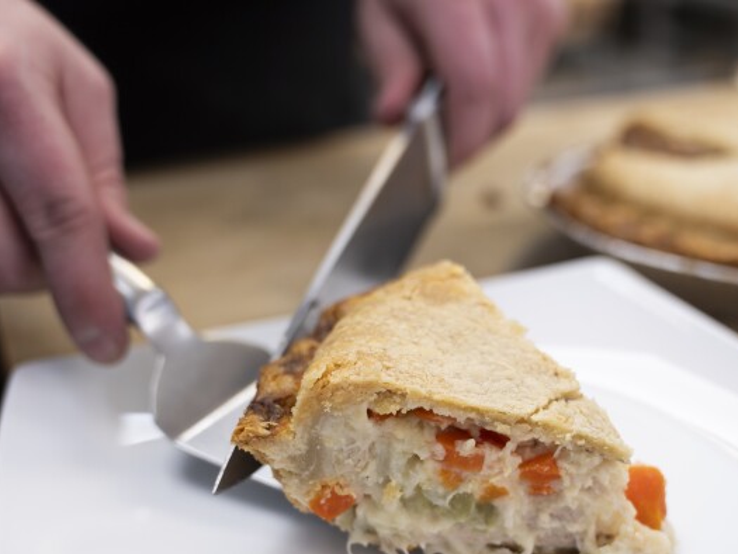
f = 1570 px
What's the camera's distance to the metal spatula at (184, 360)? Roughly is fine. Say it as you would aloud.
Fifty-six centimetres
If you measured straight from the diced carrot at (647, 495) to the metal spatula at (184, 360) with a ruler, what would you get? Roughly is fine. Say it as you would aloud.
Seventeen centimetres
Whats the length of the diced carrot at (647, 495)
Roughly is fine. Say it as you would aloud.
Two centimetres
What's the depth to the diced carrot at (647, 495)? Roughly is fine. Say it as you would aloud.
Fifty-one centimetres
